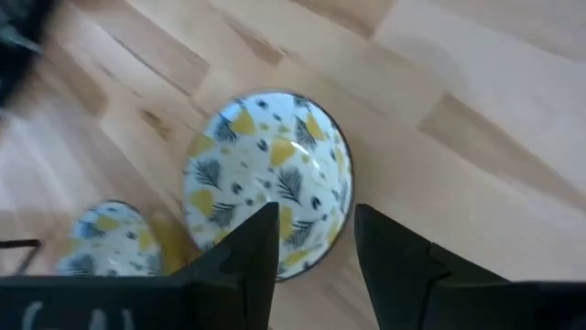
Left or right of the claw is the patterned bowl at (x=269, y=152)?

left

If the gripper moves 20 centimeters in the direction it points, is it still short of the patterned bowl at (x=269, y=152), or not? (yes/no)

no

